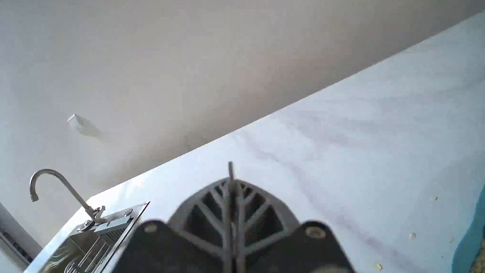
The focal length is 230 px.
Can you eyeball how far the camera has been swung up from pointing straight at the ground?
approx. 69 degrees
